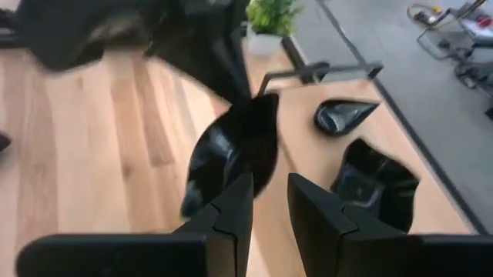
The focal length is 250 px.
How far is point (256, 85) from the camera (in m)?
0.543
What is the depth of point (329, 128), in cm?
31.6
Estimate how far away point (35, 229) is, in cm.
32.9
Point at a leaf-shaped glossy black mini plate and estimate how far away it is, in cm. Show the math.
Position in the image: (341, 114)
Opposite edges: (313, 117), (367, 117)
Apparent size = 367 - 313 = 54 px
Real size: about 7.4 cm
Depth = focal length * real size / apparent size = 250 * 7.4 / 54 = 34.3 cm
